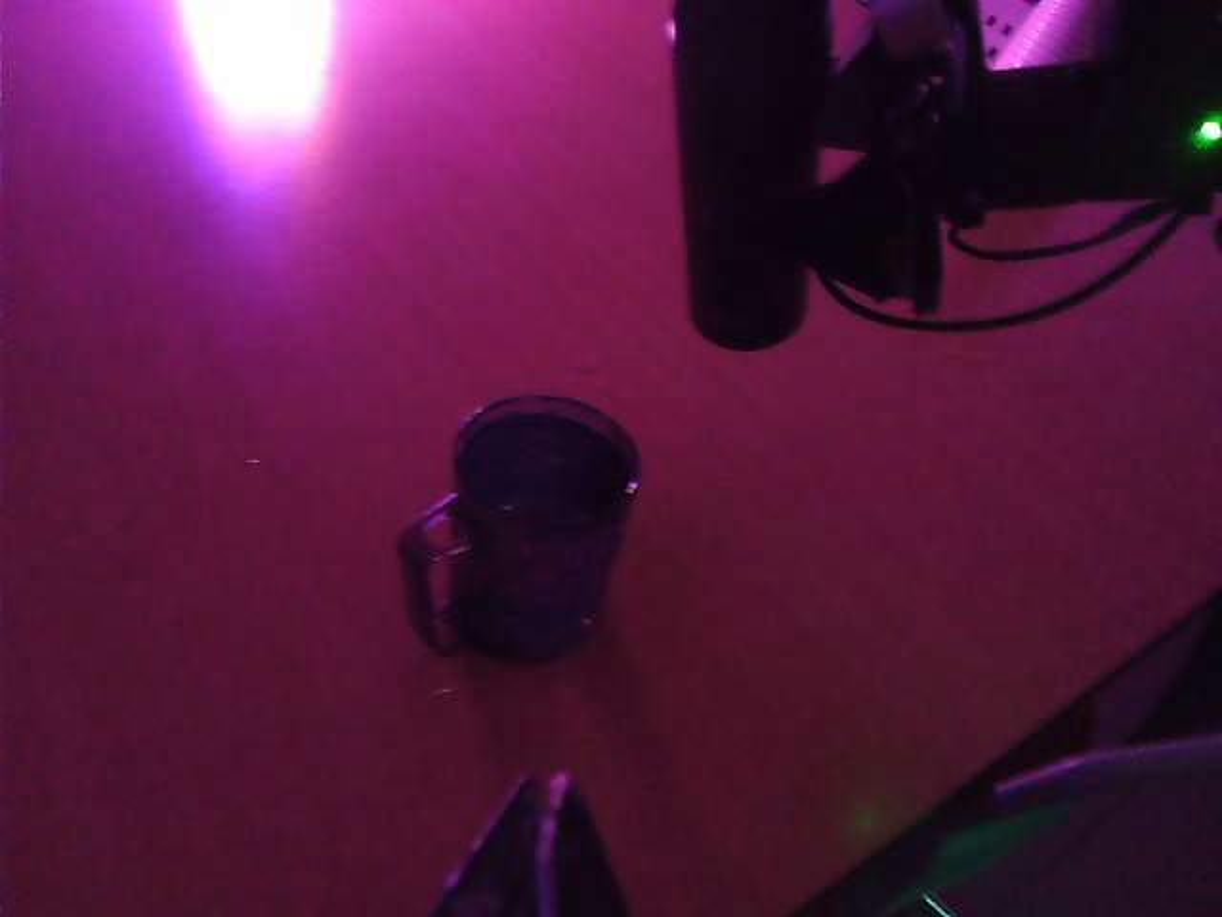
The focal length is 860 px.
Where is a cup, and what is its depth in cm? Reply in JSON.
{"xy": [535, 526], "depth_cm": 33.7}
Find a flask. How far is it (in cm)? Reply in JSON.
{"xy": [751, 172], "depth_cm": 37.2}
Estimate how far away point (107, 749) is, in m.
0.344
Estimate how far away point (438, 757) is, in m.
0.365
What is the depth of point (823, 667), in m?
0.430
